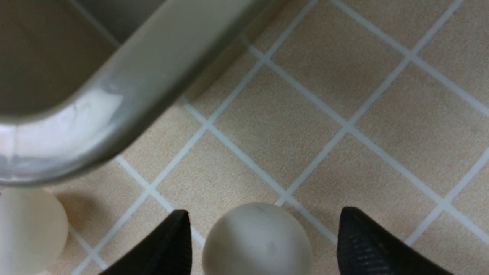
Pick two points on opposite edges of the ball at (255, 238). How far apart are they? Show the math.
Physical span ≈ 3.5 cm
Endpoints: (206, 238), (308, 238)
Span in the image = 308 − 206 = 102 px
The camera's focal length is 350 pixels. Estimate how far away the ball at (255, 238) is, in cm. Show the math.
Distance from the camera = focal length × physical span ÷ span in the image = 350 × 3.5 ÷ 102 = 12.0 cm
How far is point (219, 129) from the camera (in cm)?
15.5
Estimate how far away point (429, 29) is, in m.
0.145
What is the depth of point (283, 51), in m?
0.154
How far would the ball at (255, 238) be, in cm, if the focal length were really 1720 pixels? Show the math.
Distance from the camera = focal length × physical span ÷ span in the image = 1720 × 3.5 ÷ 102 = 59.0 cm
